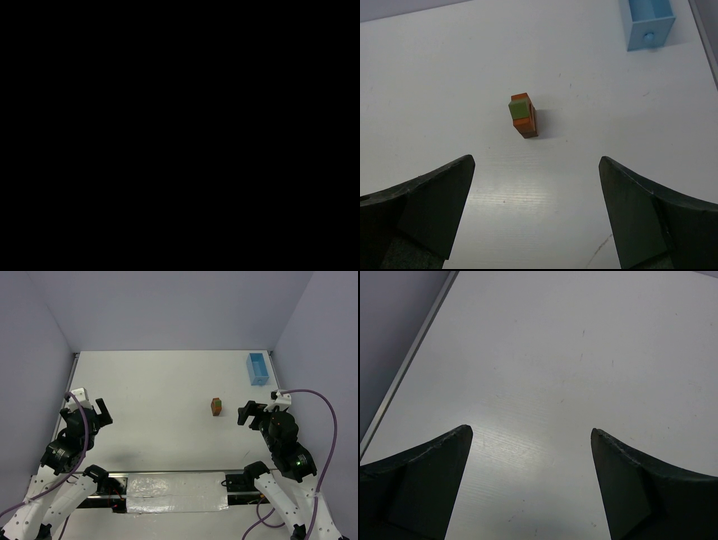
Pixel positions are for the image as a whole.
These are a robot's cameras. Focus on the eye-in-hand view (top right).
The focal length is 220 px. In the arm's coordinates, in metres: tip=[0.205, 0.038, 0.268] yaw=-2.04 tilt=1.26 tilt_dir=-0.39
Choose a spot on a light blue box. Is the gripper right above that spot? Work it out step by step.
Light blue box: pixel (648, 22)
Spot straight below the gripper: (574, 197)
Gap right in the picture: about 0.154 m
Gap up in the picture: about 0.293 m
Picture right, in the arm's axes = (cos(yaw), sin(yaw)) = (cos(-2.04), sin(-2.04)) = (-0.452, -0.892)
Picture up, in the arm's axes = (-sin(yaw), cos(yaw)) = (0.892, -0.452)
Move = gap right * picture right + gap up * picture up = 0.154 * (-0.452, -0.892) + 0.293 * (0.892, -0.452) = (0.192, -0.270) m
Target = tip + move = (0.205, 0.038) + (0.192, -0.270) = (0.397, -0.232) m
Length of the move = sqrt(0.192^2 + (-0.270)^2) = 0.331 m
Lined up (within 0.02 m)? 0.331 >= 0.02, so no
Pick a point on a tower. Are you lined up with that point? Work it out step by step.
Tower: pixel (523, 116)
Spot straight below the gripper: (574, 197)
Gap right in the picture: about -0.070 m
Gap up in the picture: about 0.125 m
Picture right, in the arm's axes = (cos(yaw), sin(yaw)) = (cos(-2.04), sin(-2.04)) = (-0.452, -0.892)
Picture up, in the arm's axes = (-sin(yaw), cos(yaw)) = (0.892, -0.452)
Move = gap right * picture right + gap up * picture up = -0.070 * (-0.452, -0.892) + 0.125 * (0.892, -0.452) = (0.143, 0.006) m
Target = tip + move = (0.205, 0.038) + (0.143, 0.006) = (0.348, 0.044) m
Length of the move = sqrt(0.143^2 + 0.006^2) = 0.143 m
Lined up (within 0.02 m)? 0.143 >= 0.02, so no
